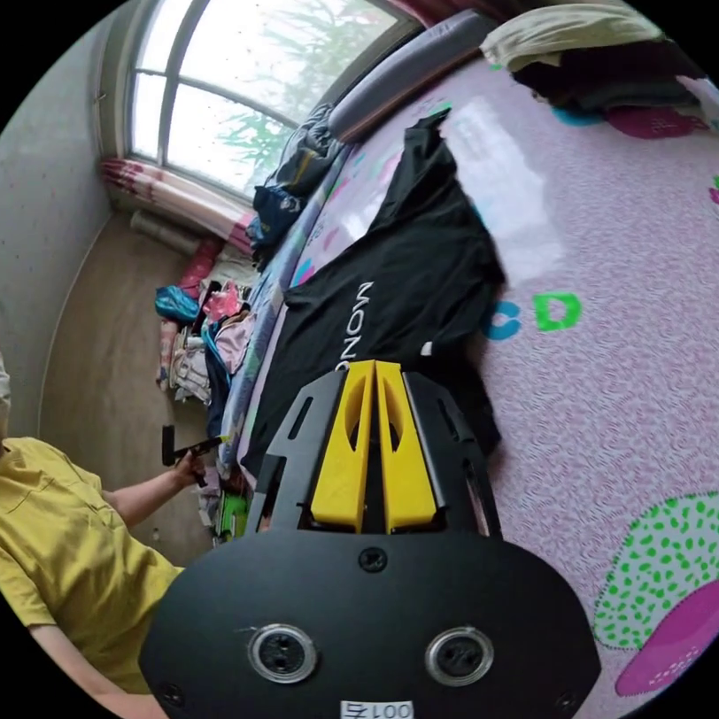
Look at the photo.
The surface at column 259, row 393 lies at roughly 795 millimetres from the camera.
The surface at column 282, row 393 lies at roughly 600 millimetres from the camera.
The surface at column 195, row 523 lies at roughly 2135 millimetres from the camera.
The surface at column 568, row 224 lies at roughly 183 millimetres from the camera.
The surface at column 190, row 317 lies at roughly 1999 millimetres from the camera.
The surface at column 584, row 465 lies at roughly 124 millimetres from the camera.
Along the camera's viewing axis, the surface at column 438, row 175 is 381 millimetres out.
